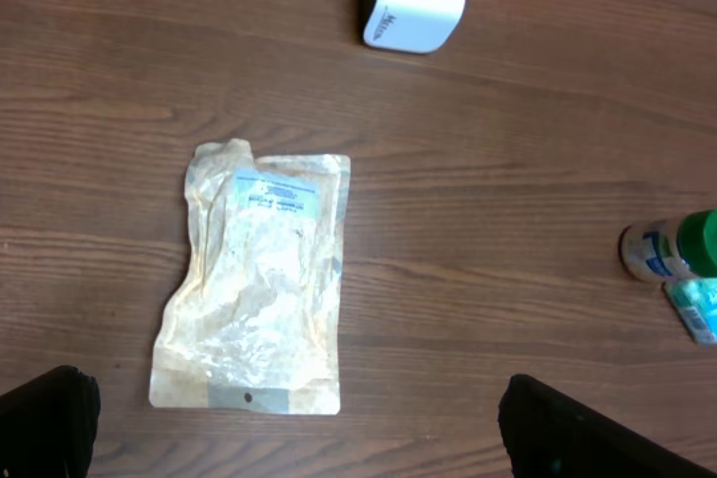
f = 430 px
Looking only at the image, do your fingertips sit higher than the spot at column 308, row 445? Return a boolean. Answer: True.
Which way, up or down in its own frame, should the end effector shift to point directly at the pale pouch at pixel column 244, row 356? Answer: The gripper should go down.
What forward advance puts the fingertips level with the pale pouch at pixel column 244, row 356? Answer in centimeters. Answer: 19.9 cm more.
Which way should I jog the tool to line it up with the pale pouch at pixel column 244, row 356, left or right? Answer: Left.
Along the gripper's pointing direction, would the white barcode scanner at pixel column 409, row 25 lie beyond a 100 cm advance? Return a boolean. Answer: False
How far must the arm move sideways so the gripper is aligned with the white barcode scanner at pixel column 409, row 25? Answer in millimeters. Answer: Looks like 110 mm to the right.
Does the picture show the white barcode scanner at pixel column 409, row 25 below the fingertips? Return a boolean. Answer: False.
